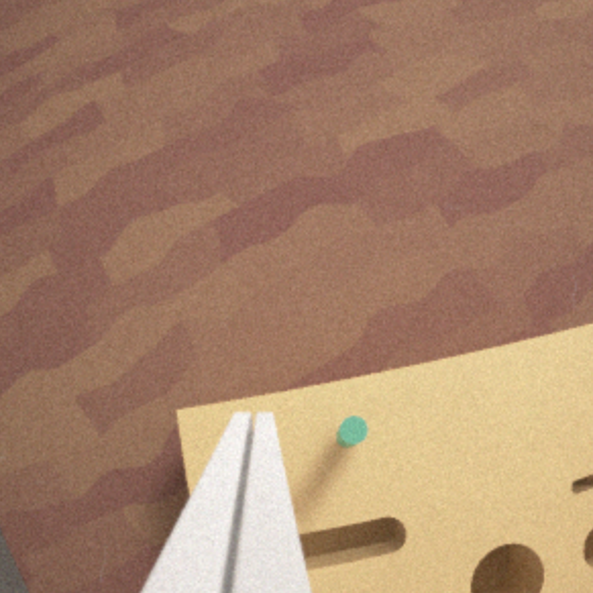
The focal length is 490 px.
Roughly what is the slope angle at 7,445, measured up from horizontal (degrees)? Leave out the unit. 0
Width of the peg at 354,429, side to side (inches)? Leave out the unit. 0.4
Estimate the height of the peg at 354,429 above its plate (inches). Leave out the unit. 1.7
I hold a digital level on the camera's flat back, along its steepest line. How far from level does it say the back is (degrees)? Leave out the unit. 19
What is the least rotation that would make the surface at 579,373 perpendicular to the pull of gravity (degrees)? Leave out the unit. 0
